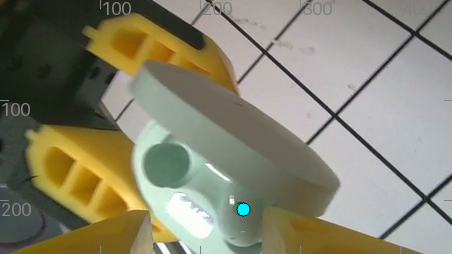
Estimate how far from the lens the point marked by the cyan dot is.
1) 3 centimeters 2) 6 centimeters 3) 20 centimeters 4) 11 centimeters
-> 4) 11 centimeters
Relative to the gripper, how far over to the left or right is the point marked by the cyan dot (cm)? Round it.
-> right 1 centimeter
